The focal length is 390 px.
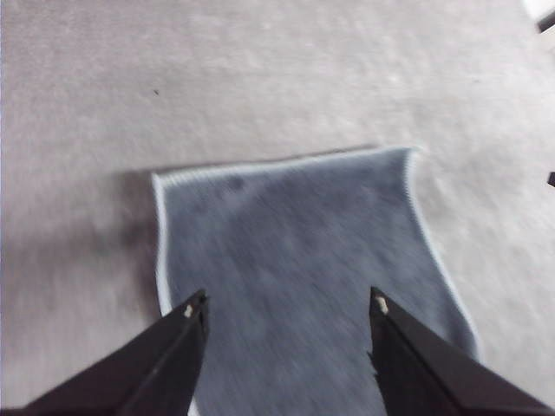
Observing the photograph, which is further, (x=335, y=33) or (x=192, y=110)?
(x=335, y=33)

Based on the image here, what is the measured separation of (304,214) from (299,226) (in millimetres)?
12

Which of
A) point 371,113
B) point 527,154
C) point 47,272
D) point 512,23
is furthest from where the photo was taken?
point 512,23

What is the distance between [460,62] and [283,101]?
33.4 cm

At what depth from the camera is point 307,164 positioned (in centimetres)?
30.5

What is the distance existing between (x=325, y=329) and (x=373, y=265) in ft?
0.238

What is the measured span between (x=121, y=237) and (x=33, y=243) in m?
0.040

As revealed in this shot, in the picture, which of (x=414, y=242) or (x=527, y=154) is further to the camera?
(x=527, y=154)

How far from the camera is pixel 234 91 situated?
29.2cm

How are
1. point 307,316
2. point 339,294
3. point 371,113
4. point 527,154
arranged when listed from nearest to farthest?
point 307,316
point 339,294
point 371,113
point 527,154

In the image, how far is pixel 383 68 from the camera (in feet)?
1.375

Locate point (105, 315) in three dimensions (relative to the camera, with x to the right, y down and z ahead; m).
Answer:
(-0.091, 0.054, 0.197)

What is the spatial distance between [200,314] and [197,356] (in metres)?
0.011

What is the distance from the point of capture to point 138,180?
229mm

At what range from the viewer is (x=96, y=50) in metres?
0.241

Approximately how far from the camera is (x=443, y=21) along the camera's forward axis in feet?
1.782

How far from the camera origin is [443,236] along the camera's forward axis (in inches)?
15.01

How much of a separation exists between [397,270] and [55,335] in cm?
24.4

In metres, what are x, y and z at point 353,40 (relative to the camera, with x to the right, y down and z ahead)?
(0.066, -0.171, 0.403)

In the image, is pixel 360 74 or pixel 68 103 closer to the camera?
pixel 68 103

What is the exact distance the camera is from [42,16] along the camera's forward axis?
0.750 feet

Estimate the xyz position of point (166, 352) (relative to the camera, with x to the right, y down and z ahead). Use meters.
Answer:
(-0.027, 0.032, 0.086)

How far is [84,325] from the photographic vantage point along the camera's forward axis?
0.627 feet
